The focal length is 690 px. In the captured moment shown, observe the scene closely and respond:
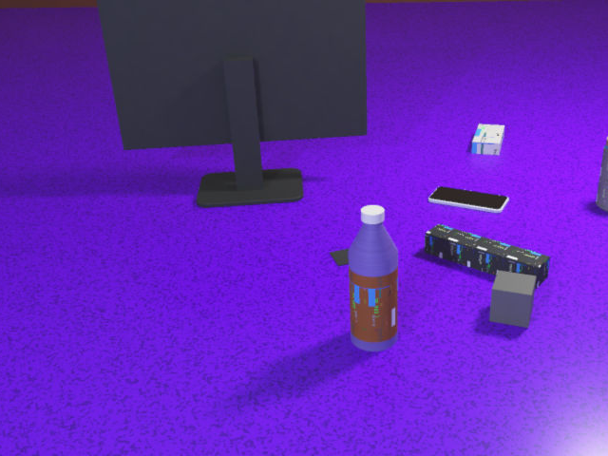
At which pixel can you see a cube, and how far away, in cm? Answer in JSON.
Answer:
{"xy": [512, 298], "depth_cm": 96.7}

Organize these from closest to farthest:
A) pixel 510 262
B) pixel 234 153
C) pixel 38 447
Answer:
1. pixel 38 447
2. pixel 510 262
3. pixel 234 153

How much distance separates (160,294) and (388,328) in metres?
0.388

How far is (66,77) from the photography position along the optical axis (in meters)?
2.464

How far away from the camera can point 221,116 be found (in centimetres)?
140.5

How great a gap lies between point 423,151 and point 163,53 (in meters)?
0.639

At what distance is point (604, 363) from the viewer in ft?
2.943

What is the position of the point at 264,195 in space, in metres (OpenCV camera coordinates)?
(-0.081, -0.067, 1.424)

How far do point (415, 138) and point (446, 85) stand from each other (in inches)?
19.39

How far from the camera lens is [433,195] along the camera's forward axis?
1383 mm

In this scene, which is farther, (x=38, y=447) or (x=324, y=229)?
(x=324, y=229)

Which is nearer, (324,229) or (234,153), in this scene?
(324,229)

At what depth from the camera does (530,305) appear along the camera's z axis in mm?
960

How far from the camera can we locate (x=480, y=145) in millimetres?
1586

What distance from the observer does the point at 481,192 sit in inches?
54.47

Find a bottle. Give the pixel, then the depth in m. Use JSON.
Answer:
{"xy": [373, 284], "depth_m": 0.902}

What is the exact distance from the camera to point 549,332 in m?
0.964

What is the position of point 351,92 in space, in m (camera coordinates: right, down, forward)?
(0.095, -0.273, 1.394)

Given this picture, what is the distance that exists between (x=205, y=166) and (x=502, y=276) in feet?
2.724
